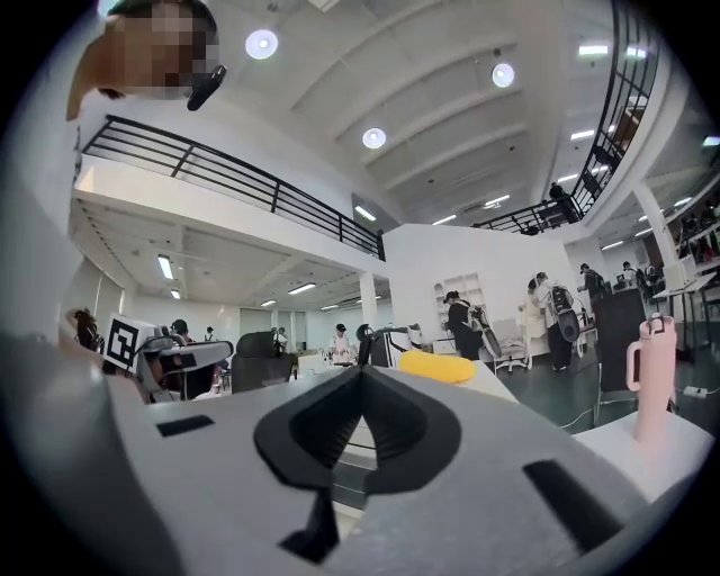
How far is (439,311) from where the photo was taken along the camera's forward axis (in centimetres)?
341.4

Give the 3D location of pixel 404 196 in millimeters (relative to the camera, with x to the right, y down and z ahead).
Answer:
(1682, -3433, 6168)

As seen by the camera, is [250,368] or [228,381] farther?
[228,381]

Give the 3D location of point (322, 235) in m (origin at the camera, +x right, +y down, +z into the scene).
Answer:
(-0.706, -0.842, 2.907)

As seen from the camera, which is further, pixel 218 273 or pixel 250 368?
pixel 218 273

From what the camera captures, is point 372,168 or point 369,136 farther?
point 372,168

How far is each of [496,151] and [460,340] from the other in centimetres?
614.8

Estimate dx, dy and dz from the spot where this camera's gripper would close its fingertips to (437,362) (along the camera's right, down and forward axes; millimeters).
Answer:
(136, 84, 153)

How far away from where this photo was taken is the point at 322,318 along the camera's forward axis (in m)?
7.012

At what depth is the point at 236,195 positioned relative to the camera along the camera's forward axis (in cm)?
211.2

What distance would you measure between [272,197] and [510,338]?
4.921 m

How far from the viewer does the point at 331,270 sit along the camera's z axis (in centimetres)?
413.8

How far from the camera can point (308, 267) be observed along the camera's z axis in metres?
3.782

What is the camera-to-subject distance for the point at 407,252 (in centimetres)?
414.0

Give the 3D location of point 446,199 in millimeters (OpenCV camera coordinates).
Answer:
(3479, -3446, 6168)

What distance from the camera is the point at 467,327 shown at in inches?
87.56

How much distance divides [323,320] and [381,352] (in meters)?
4.740

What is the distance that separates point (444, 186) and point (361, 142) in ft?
11.452

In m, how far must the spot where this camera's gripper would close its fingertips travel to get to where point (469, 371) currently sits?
0.217

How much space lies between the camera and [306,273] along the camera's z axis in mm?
4150

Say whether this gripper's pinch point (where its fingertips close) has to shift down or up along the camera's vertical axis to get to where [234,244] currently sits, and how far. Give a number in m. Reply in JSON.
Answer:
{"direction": "up", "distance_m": 0.714}

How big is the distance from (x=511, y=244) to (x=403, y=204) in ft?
15.711

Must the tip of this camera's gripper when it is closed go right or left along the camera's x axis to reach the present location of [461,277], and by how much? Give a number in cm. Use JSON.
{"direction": "right", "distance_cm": 204.7}

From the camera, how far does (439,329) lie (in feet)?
10.974

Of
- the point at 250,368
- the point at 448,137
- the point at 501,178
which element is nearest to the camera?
the point at 250,368

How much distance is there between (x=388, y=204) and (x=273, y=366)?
248.18 inches

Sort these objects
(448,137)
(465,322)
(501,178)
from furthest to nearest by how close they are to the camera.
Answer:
(501,178)
(448,137)
(465,322)
